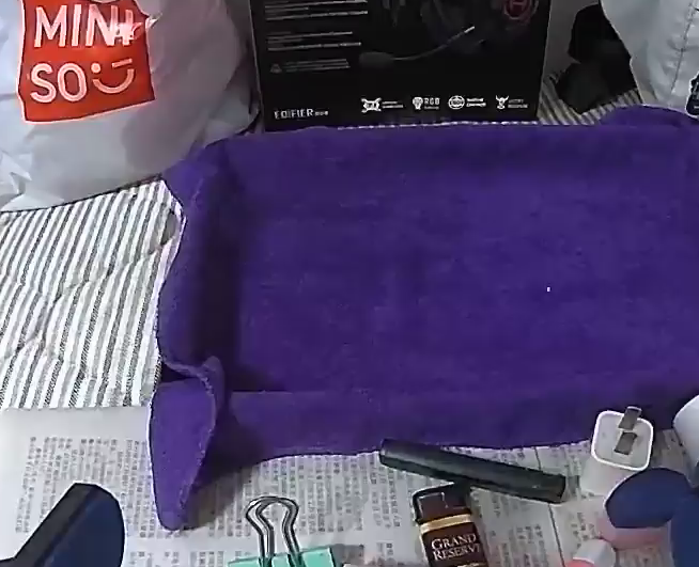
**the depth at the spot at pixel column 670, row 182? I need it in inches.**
~15.7 in

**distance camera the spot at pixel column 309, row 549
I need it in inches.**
~10.2 in

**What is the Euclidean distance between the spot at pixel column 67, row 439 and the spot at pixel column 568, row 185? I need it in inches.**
~13.2 in

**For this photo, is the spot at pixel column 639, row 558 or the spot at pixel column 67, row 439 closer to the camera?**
the spot at pixel column 639, row 558

